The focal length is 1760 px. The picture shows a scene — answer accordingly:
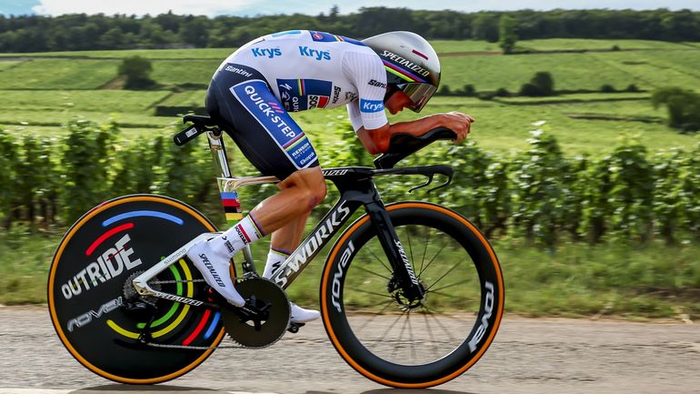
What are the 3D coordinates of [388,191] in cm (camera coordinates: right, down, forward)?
(31, -4, 1416)

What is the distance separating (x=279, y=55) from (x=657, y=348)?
2.79 metres

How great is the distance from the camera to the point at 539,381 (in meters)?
8.24

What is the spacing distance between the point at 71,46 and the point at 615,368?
98.9 feet

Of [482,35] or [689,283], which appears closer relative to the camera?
[689,283]

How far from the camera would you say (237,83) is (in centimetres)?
790

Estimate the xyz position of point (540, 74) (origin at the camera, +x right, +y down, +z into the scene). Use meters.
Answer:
(3.84, -2.47, 35.53)

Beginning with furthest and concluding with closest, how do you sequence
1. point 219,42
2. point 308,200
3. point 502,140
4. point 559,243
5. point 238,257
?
point 219,42 > point 502,140 > point 559,243 > point 238,257 > point 308,200

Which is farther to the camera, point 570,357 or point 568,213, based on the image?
point 568,213

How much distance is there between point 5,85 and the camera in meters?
33.8

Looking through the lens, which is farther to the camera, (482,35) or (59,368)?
(482,35)

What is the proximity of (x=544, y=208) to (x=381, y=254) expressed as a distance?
5.77 metres

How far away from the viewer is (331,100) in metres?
8.12

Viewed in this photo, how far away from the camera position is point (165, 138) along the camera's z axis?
1520 cm

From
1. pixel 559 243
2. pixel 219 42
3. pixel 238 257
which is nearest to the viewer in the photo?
pixel 238 257

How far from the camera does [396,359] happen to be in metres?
8.45

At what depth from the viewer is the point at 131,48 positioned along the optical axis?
123 feet

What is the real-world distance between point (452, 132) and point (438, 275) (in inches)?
41.5

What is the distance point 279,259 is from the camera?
8477 mm

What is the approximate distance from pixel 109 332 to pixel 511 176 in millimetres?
6463

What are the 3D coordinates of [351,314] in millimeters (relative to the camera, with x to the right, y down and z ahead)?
(7, 629, 9453)

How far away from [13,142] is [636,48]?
25.4 m

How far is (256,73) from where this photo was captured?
26.1ft
